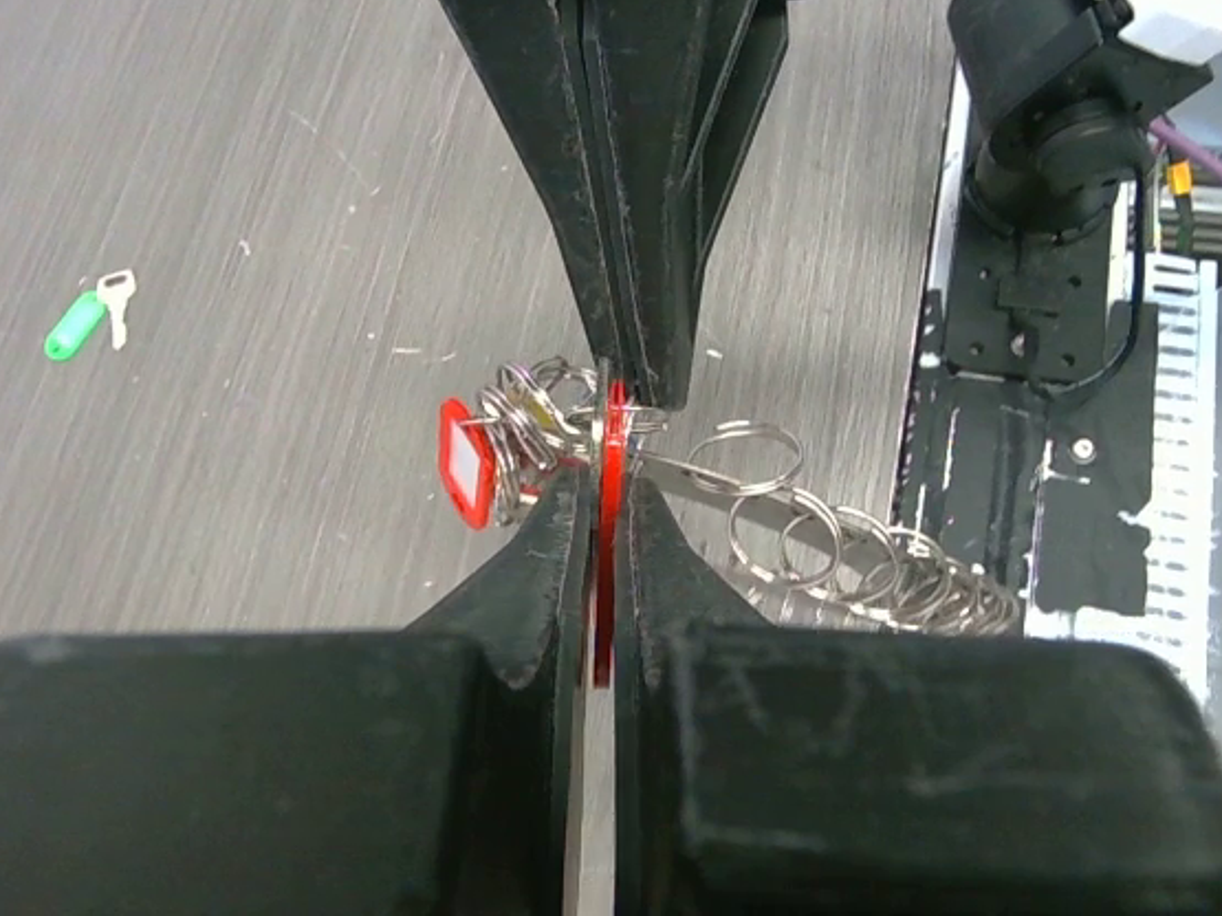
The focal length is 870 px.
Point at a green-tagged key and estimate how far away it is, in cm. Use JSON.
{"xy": [82, 320], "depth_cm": 53.5}
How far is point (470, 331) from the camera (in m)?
0.477
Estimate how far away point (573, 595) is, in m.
0.092
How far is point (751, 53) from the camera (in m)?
0.162
